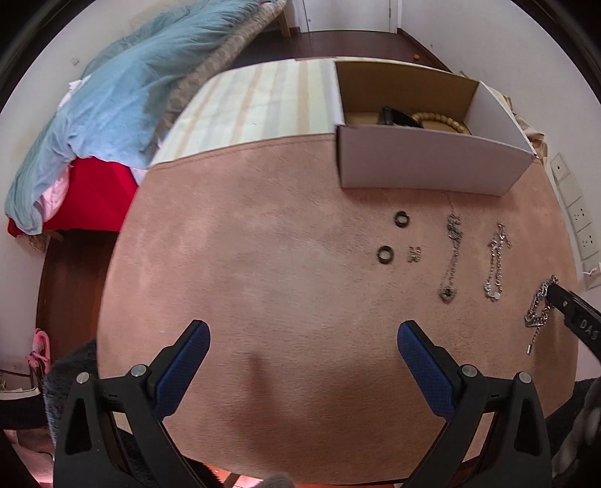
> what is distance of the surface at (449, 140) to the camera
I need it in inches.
4.8in
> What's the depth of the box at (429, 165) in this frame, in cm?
15.0cm
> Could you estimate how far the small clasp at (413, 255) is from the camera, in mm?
163mm
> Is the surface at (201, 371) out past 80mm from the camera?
yes
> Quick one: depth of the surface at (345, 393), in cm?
13.6cm
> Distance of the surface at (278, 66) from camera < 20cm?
no
